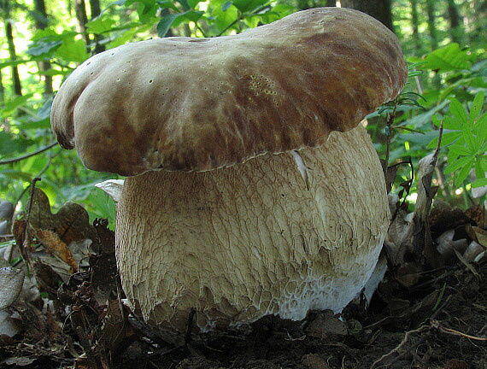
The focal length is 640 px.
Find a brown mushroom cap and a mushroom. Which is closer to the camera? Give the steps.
Brown mushroom cap: at (228, 92), depth ≈ 23.8 cm
Mushroom: at (241, 164), depth ≈ 26.8 cm
Compare the depths: 23.8 < 26.8
Closer to the camera: brown mushroom cap
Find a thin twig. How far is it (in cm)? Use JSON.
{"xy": [27, 221], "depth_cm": 33.9}
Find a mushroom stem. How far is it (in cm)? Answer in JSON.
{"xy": [252, 237], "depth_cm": 26.4}
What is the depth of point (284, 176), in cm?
26.9
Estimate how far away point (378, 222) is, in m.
0.287
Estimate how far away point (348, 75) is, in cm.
24.7
